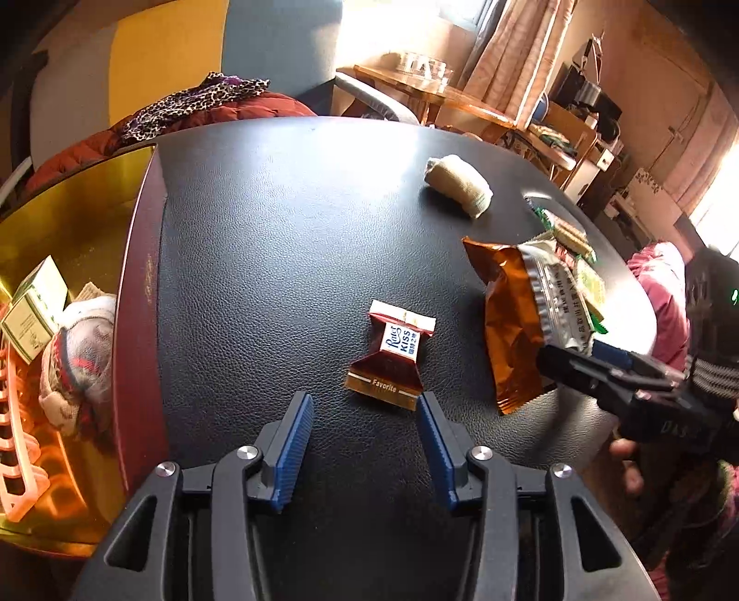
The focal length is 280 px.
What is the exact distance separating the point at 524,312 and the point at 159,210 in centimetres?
27.0

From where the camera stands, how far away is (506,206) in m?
0.322

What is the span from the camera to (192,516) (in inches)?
2.32

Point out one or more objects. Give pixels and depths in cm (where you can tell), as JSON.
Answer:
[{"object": "red Kiss candy wrapper", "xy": [392, 354], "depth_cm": 13.9}, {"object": "black table", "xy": [277, 230], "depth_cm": 19.9}, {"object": "small carton", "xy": [35, 310]}, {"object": "orange rack", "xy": [18, 456]}]

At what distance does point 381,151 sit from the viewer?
1.053ft

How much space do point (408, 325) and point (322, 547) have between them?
0.123m

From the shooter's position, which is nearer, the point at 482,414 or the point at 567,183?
the point at 482,414

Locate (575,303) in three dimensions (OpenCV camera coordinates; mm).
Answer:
(136, -13, 145)

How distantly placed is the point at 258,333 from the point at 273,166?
0.198 metres

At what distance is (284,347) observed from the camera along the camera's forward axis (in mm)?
150

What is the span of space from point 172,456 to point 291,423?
7.3cm

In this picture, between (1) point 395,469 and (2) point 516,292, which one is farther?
(2) point 516,292

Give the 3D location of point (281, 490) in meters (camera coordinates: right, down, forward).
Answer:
(-0.023, 0.047, 0.068)

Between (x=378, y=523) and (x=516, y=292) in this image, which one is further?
(x=516, y=292)

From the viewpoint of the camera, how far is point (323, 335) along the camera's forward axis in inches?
6.28

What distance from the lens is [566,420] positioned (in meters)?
0.162

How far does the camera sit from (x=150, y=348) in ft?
0.384

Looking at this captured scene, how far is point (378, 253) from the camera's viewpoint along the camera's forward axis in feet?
0.680
